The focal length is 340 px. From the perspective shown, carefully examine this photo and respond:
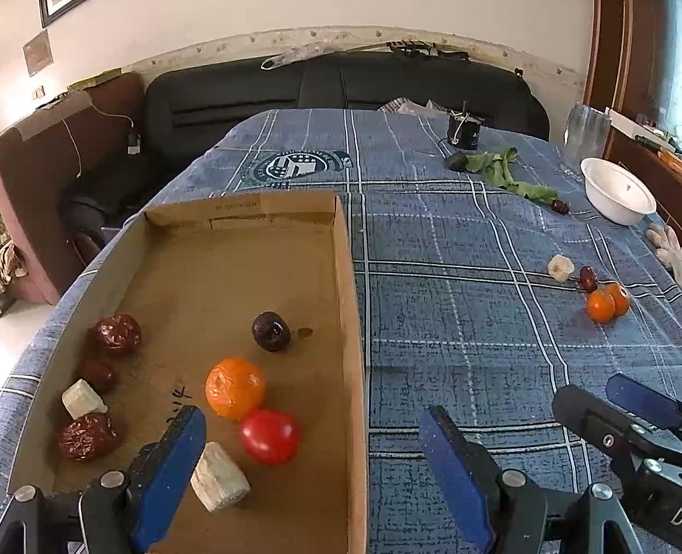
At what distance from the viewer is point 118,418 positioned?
0.168 meters

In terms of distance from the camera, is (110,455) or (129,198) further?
(129,198)

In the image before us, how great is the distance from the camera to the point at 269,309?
24.6cm

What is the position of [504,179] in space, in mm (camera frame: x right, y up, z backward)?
(245, 152, -447)

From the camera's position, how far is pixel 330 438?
0.173 meters

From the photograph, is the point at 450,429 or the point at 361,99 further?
the point at 361,99

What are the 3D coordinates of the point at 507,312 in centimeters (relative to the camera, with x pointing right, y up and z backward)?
(13.9, -2.6, -25.4)

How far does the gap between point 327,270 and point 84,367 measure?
0.208 metres

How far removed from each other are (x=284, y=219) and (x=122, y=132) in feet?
5.007

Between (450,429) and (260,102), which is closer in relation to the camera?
(450,429)

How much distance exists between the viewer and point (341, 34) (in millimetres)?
1252

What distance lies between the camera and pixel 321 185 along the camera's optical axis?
1.309ft

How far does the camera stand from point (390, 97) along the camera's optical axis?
3.967ft

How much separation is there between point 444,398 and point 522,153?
564 mm

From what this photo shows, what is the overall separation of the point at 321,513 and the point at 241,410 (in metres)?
0.070

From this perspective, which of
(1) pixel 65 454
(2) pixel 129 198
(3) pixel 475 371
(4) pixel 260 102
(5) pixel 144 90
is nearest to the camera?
(1) pixel 65 454

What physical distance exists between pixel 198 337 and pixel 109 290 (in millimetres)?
104

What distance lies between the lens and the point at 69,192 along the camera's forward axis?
103.6cm

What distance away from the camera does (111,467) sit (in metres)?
0.142

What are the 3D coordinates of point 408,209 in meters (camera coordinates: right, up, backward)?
(0.074, 0.075, -0.358)

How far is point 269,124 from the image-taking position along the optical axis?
0.599 metres

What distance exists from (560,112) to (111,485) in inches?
73.76

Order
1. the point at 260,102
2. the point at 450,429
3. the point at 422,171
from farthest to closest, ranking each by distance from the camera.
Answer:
the point at 260,102 > the point at 422,171 > the point at 450,429
